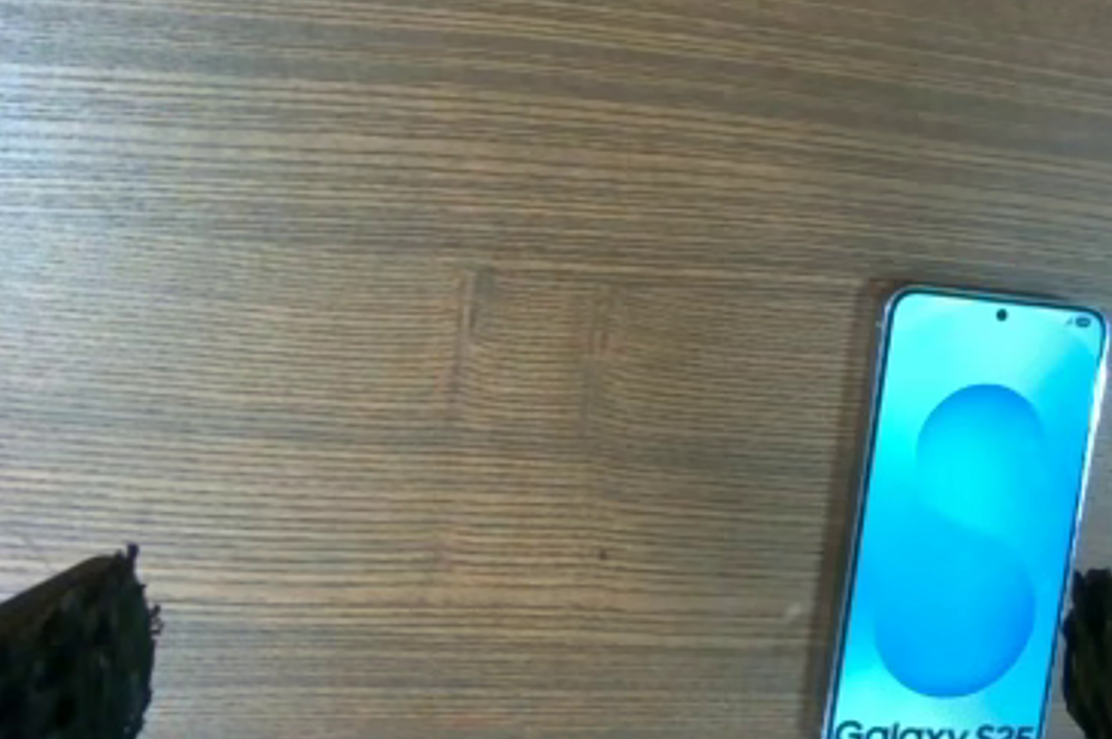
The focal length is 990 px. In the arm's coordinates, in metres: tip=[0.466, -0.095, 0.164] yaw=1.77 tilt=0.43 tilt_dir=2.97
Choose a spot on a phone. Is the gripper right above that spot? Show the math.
Phone: pixel (986, 358)
Where the gripper would land: (517, 359)
Error right in the picture ≈ 0.136 m
Error up in the picture ≈ -0.001 m
Picture right, in the arm's axes = (cos(yaw), sin(yaw)) = (cos(1.77), sin(1.77)) = (-0.198, 0.980)
Picture up, in the arm's axes = (-sin(yaw), cos(yaw)) = (-0.980, -0.198)
Move = error right × picture right + error up × picture up = 0.136 × (-0.198, 0.980) + (-0.001) × (-0.980, -0.198) = (-0.026, 0.133) m
Target = tip + move = (0.466, -0.095) + (-0.026, 0.133) = (0.440, 0.038) m
Distance to move = √((-0.026)² + 0.133²) = 0.136 m
Lined up (within 0.02 m)? 0.136 ≥ 0.02, so no
